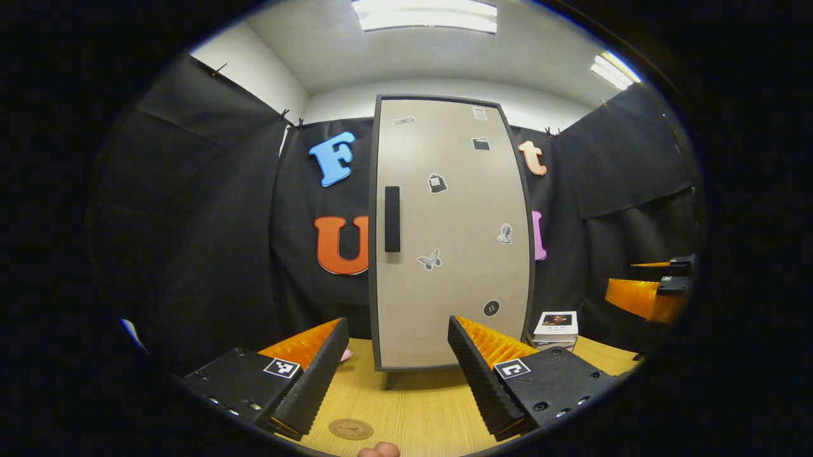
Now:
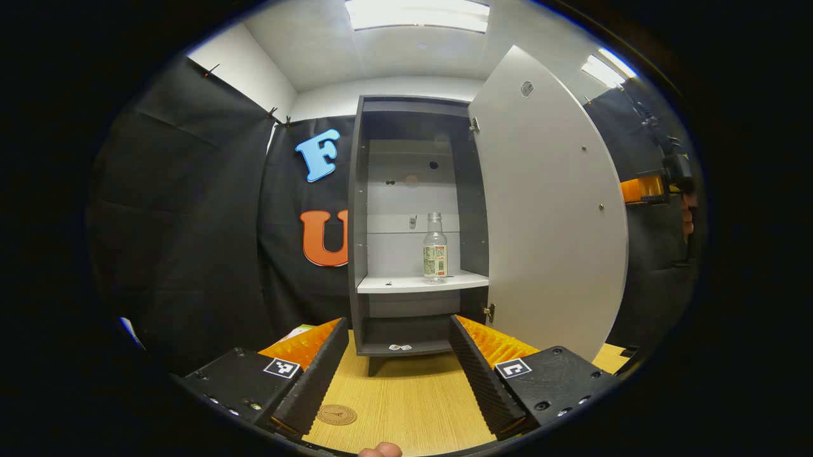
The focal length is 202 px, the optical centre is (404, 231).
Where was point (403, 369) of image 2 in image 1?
[421, 383]
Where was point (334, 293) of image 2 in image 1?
[351, 302]
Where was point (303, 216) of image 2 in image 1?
[318, 222]
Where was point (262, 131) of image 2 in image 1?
[273, 133]
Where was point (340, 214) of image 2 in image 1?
[356, 221]
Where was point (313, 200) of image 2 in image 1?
[328, 206]
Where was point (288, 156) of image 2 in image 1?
[301, 159]
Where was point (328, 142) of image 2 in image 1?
[342, 145]
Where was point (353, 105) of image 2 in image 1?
[369, 106]
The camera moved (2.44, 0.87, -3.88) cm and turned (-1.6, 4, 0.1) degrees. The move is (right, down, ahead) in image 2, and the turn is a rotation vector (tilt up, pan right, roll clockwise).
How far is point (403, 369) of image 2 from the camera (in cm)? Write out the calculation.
Same point in image 1: (421, 383)
Lens distortion: too large to triangulate
Depth by eye ≈ 48.9 cm
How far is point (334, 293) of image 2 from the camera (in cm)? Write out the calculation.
Same point in image 1: (351, 302)
Lens distortion: too large to triangulate
Depth by eye ≈ 91.2 cm
